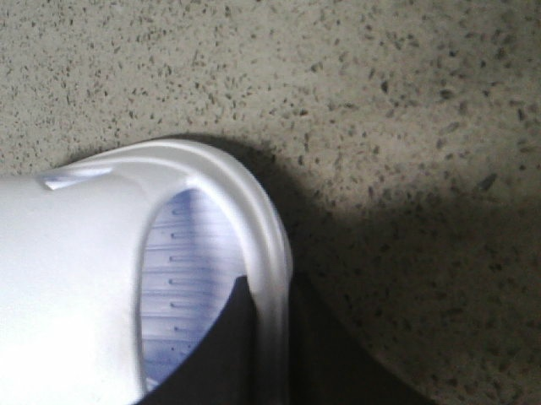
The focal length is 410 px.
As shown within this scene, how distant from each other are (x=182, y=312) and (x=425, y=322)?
85mm

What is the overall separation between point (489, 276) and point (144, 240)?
0.332 ft

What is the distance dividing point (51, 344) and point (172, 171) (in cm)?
8.1

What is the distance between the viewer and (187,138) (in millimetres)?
159

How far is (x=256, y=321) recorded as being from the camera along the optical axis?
0.088 metres

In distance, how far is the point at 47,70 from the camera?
203 millimetres

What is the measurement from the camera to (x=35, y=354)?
0.522 ft

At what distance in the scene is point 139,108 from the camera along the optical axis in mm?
171

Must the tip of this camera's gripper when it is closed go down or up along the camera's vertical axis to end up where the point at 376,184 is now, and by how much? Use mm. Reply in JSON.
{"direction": "up", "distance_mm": 35}

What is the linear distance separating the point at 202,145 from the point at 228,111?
1.5 centimetres

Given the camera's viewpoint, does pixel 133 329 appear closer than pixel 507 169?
No

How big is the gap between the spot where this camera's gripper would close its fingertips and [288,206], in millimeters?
34

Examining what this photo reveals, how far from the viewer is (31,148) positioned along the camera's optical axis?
0.213 m

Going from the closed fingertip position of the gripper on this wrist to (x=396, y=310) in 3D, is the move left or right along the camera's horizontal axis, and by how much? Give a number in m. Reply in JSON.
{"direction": "right", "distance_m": 0.035}

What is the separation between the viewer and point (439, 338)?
0.114 m

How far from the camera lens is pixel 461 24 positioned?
0.354 ft

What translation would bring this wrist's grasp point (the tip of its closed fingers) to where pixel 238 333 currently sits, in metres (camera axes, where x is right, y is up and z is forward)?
(-0.008, 0.004, -0.034)

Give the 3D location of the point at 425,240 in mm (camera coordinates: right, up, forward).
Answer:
(42, -13, 115)

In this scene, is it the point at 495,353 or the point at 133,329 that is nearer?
the point at 495,353

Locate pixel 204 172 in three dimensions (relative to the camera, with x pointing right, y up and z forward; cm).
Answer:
(-2.2, 0.7, 13.1)

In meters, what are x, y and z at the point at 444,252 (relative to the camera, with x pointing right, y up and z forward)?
(0.046, -0.016, 0.112)

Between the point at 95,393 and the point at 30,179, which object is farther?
the point at 30,179

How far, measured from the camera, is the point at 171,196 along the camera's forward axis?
0.136 m

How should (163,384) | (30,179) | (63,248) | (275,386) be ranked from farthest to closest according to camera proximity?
(30,179) > (63,248) > (275,386) > (163,384)

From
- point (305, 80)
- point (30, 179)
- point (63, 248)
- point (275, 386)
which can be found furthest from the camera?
point (30, 179)

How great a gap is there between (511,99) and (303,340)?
7.7 cm

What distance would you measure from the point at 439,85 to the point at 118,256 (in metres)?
0.111
